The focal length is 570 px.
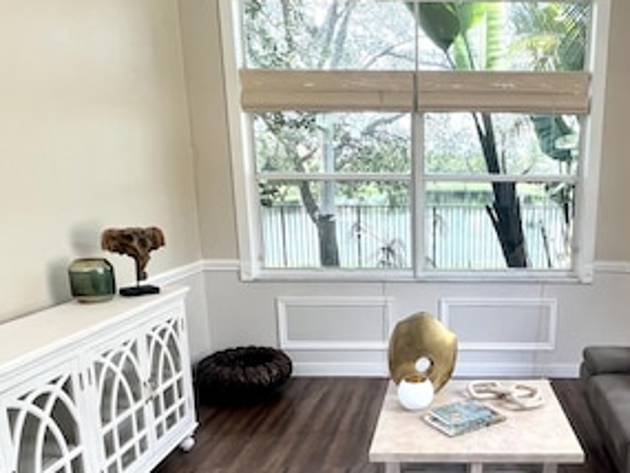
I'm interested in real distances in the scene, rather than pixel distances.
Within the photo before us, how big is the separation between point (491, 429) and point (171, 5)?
10.7 ft

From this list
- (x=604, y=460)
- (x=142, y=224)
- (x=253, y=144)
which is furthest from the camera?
(x=253, y=144)

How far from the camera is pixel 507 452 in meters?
1.90

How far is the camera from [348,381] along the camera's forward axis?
3.98 metres

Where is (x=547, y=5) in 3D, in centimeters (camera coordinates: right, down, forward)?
(155, -150, 368)

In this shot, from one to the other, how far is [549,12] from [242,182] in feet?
7.66

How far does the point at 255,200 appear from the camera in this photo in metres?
4.22

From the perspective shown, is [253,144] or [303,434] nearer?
[303,434]

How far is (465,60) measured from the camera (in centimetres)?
380

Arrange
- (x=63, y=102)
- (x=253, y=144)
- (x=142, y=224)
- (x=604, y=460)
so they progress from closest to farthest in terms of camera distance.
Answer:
(x=604, y=460)
(x=63, y=102)
(x=142, y=224)
(x=253, y=144)

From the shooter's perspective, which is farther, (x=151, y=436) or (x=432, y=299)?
(x=432, y=299)

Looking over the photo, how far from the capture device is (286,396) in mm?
3787

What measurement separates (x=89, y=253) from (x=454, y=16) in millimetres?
2605

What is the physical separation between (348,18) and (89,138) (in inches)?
72.0

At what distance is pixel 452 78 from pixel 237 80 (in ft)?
4.59

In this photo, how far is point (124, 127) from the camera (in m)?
3.43

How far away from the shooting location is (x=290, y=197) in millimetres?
4205

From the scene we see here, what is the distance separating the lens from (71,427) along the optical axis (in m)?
2.26

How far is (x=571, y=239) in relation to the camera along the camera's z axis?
3.74m

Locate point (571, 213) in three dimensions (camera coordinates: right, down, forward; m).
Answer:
(1.81, -0.17, 3.74)

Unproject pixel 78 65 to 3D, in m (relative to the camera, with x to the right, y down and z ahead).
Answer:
(-1.01, -0.75, 3.07)

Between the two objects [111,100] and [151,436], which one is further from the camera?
[111,100]

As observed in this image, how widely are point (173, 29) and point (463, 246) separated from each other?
2294 mm
